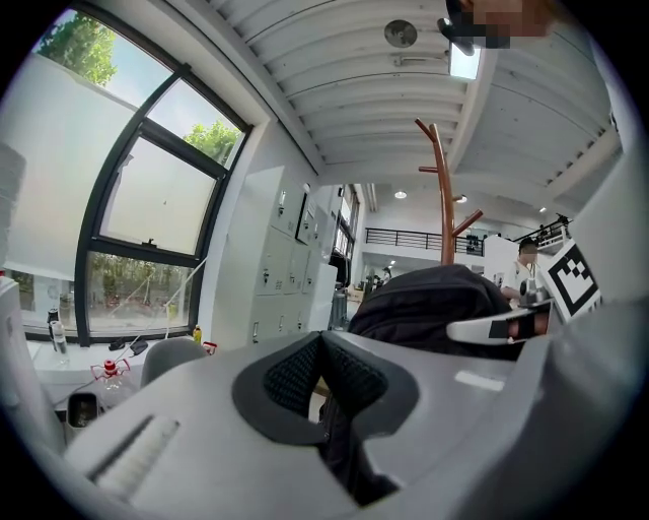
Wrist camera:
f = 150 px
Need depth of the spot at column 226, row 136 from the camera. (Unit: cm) Roughly 112 centimetres.
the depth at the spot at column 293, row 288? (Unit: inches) 50 inches or so.
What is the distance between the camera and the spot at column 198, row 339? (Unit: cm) That's 90 centimetres.
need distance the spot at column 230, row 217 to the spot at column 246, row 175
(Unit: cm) About 40 centimetres.
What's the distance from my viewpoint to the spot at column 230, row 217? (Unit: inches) Close to 42 inches.
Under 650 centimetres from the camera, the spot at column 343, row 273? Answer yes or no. yes
